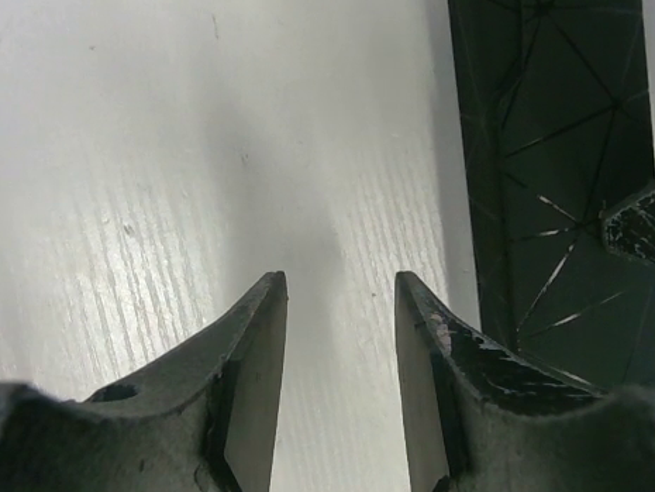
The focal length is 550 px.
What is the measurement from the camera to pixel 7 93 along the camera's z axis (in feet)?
0.548

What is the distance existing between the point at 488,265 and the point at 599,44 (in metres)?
0.074

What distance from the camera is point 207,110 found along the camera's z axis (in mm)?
176

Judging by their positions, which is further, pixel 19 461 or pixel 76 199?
pixel 76 199

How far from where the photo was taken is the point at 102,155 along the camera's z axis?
0.568 feet

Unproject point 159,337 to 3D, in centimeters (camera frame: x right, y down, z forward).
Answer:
(-5.4, 3.0, 18.2)

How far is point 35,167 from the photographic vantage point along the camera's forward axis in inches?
6.72

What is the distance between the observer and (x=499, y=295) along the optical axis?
168 millimetres

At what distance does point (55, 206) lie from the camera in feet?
0.567

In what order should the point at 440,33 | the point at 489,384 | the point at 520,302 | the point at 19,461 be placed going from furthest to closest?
the point at 440,33 → the point at 520,302 → the point at 489,384 → the point at 19,461

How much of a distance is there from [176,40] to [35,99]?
0.153 ft

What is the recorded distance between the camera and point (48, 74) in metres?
0.168

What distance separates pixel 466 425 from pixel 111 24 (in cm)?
16.2

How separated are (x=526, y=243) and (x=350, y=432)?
89 millimetres

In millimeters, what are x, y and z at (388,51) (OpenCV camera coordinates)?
(20, -66, 182)

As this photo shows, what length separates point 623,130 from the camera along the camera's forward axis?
0.524ft

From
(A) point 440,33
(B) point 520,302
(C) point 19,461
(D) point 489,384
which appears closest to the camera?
(C) point 19,461

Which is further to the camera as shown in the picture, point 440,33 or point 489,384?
point 440,33

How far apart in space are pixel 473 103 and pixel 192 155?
0.091 metres

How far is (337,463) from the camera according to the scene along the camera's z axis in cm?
19.5

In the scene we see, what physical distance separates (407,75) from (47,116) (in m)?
0.116

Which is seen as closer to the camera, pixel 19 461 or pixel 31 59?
pixel 19 461

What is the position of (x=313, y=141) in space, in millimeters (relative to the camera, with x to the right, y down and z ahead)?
(-5, -35, 182)
